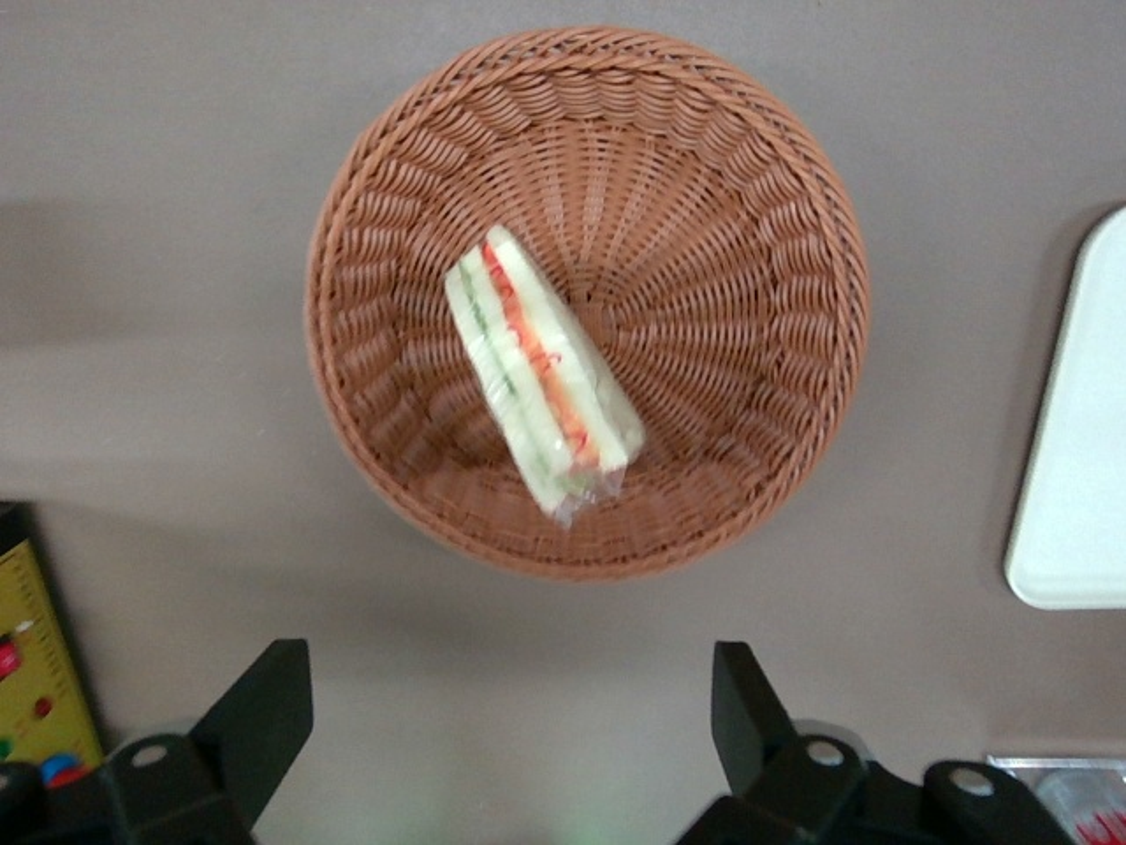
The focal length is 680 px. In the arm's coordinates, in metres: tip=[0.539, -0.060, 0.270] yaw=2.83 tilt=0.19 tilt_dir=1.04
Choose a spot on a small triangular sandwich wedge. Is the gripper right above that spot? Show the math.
Small triangular sandwich wedge: pixel (537, 370)
Where the gripper would land: (552, 425)
Error right in the image ≈ -0.009 m
Error up in the image ≈ 0.020 m
Image right, in the arm's axes = (cos(yaw), sin(yaw)) = (cos(2.83), sin(2.83)) = (-0.952, 0.307)
Image up, in the arm's axes = (-sin(yaw), cos(yaw)) = (-0.307, -0.952)
Move = error right × image right + error up × image up = -0.009 × (-0.952, 0.307) + 0.020 × (-0.307, -0.952) = (0.002, -0.022) m
Target = tip + move = (0.539, -0.060) + (0.002, -0.022) = (0.541, -0.082) m
Distance to move = √(0.002² + (-0.022)²) = 0.022 m
Lined up (within 0.02 m)? 0.022 ≥ 0.02, so no
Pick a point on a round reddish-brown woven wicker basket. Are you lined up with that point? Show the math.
Round reddish-brown woven wicker basket: pixel (741, 227)
Where the gripper would land: (552, 425)
Error right in the image ≈ 0.100 m
Error up in the image ≈ 0.080 m
Image right, in the arm's axes = (cos(yaw), sin(yaw)) = (cos(2.83), sin(2.83)) = (-0.952, 0.307)
Image up, in the arm's axes = (-sin(yaw), cos(yaw)) = (-0.307, -0.952)
Move = error right × image right + error up × image up = 0.100 × (-0.952, 0.307) + 0.080 × (-0.307, -0.952) = (-0.120, -0.045) m
Target = tip + move = (0.539, -0.060) + (-0.120, -0.045) = (0.419, -0.105) m
Distance to move = √((-0.120)² + (-0.045)²) = 0.128 m
Lined up (within 0.02 m)? 0.128 ≥ 0.02, so no
